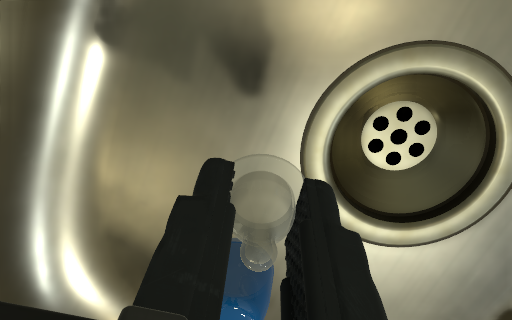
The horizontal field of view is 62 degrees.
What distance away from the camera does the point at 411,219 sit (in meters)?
0.242

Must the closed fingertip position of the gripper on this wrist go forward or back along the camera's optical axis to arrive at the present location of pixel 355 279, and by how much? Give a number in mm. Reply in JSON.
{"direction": "back", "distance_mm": 52}

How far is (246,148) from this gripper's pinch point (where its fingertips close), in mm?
75

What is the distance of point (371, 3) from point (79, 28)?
13.3 centimetres

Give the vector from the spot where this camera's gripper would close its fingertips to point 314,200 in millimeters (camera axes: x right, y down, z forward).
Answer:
(16, -3, -19)

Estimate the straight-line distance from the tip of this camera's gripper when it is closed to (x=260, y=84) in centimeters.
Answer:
7.7

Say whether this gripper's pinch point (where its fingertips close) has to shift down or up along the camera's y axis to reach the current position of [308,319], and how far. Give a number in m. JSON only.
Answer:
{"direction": "down", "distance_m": 0.019}

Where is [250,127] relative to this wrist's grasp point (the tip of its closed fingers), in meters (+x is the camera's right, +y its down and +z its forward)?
(-0.005, -0.032, 0.066)

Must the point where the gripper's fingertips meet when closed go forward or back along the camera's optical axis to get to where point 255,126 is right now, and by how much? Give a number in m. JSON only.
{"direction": "forward", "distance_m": 0.066}

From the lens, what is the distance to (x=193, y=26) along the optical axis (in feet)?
0.654

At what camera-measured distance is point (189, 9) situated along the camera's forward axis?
0.643 ft

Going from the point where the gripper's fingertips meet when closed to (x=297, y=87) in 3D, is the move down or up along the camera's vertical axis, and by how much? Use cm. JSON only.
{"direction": "up", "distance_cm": 5.1}

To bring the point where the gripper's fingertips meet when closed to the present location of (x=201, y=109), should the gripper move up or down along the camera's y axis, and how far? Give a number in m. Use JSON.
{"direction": "up", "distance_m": 0.041}

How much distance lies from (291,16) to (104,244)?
168 millimetres

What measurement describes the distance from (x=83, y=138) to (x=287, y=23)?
120mm

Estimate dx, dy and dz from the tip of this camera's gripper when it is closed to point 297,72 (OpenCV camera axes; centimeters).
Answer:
(1.8, -5.8, 5.4)

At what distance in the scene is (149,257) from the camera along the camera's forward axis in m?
0.256

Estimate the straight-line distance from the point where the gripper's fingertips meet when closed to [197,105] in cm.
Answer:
8.2

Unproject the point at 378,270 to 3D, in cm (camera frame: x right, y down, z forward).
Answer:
(7.3, 6.6, 25.3)

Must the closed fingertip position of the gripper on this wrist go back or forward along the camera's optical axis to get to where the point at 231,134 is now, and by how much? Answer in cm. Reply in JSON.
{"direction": "forward", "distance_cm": 6.8}
